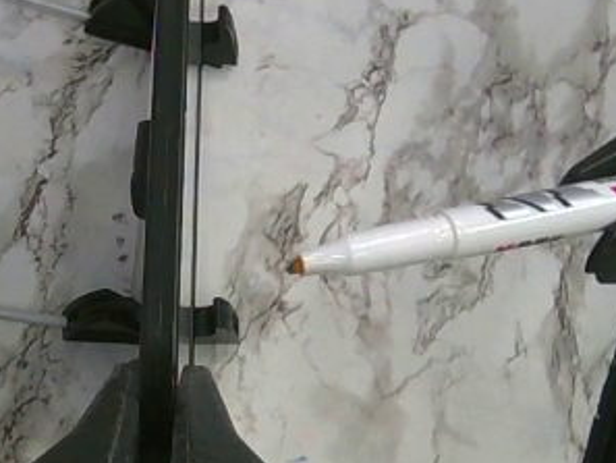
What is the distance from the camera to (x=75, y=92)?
0.361 m

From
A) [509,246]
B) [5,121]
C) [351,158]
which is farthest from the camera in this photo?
[351,158]

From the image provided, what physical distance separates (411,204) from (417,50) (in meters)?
0.098

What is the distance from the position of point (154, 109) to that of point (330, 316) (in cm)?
27.0

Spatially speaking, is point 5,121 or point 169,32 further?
point 5,121

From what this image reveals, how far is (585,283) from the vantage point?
0.490 metres

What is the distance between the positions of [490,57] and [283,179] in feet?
0.593

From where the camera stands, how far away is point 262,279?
37.8cm

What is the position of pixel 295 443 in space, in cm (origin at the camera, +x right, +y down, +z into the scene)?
(-0.6, 9.4, 35.9)

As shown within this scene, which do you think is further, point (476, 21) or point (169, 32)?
point (476, 21)

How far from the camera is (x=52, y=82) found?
0.357m

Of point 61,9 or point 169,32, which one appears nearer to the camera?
point 169,32

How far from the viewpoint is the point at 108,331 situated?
31.5 centimetres

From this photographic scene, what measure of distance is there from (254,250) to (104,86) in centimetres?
10.2

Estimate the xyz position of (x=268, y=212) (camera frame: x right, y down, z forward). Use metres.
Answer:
(-0.020, -0.009, 0.393)

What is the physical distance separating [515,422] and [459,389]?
37 mm

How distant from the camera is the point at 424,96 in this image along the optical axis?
1.549ft

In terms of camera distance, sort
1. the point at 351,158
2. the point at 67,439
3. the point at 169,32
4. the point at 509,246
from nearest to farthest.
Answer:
the point at 67,439 < the point at 169,32 < the point at 509,246 < the point at 351,158

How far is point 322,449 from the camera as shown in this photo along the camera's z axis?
0.365m

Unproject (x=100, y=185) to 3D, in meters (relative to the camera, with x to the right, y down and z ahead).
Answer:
(-0.092, -0.020, 0.352)

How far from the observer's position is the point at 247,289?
14.66 inches

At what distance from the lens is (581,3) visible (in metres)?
0.579

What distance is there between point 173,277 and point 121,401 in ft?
0.068
